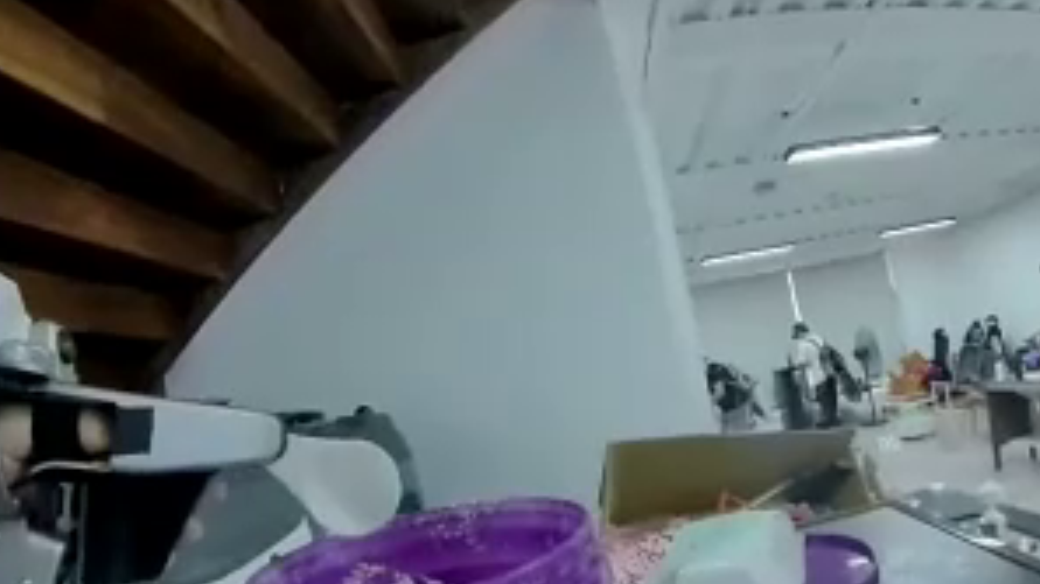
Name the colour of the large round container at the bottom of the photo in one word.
Purple
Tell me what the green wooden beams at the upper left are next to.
The beams at the upper left are brown, not green, and they are next to a pale wall.
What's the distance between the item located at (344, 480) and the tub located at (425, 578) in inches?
3.3
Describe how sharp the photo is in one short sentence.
The photo is blurry and lacks fine detail.
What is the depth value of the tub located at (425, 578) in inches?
11.4
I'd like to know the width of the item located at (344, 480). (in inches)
2.3
